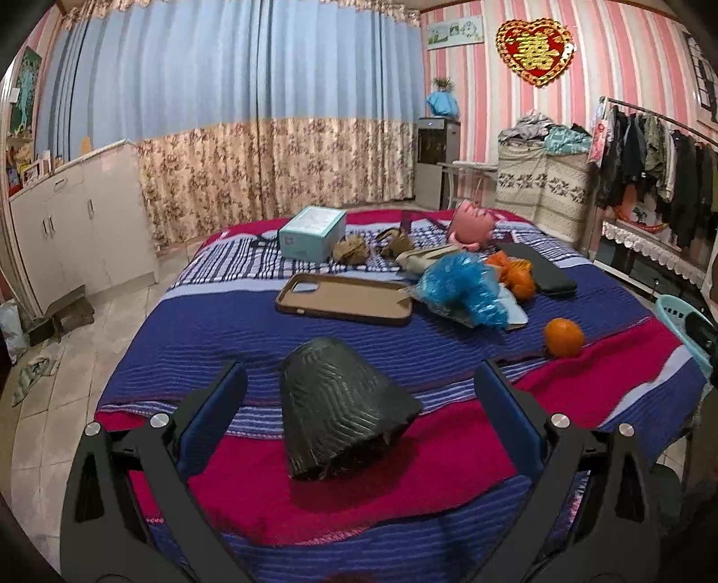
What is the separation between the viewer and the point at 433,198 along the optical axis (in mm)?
2840

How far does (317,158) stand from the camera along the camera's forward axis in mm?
2427

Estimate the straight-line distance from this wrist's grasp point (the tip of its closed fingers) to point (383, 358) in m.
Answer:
0.115

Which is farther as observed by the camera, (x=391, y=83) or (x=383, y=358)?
(x=391, y=83)

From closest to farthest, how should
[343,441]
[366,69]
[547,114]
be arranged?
[343,441], [547,114], [366,69]

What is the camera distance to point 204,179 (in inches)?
74.70

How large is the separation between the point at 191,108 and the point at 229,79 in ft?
1.283

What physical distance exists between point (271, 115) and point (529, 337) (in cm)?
247.1

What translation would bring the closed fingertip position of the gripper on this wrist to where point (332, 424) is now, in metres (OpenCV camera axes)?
(-0.013, 0.038, 0.001)

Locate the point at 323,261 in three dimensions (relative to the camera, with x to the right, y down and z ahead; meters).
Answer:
(-0.051, -0.035, 0.403)

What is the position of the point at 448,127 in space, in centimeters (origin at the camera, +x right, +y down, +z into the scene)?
(93.3, -164.7, 245.5)

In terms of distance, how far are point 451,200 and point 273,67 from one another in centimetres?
219.8

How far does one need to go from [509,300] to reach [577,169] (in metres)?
1.981

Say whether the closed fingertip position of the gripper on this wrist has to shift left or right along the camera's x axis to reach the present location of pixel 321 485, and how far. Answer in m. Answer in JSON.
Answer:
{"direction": "left", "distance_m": 0.023}

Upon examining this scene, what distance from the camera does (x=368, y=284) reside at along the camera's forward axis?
1.139 ft

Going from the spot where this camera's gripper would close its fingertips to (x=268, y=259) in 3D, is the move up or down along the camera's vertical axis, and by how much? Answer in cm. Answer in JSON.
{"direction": "up", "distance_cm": 7.3}

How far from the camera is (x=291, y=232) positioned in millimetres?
392

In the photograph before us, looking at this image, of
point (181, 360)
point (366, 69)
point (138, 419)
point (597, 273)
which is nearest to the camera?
point (138, 419)

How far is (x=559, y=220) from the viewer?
166.9 centimetres

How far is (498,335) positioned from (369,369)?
159mm

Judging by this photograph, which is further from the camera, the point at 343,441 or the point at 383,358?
the point at 383,358

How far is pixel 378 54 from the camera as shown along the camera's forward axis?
2.171m

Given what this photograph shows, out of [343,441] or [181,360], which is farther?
[181,360]

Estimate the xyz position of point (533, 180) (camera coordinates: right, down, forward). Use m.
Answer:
(1.358, -0.810, 1.730)

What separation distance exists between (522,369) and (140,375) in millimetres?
357

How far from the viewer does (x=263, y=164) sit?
2.148 metres

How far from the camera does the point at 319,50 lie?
188.3cm
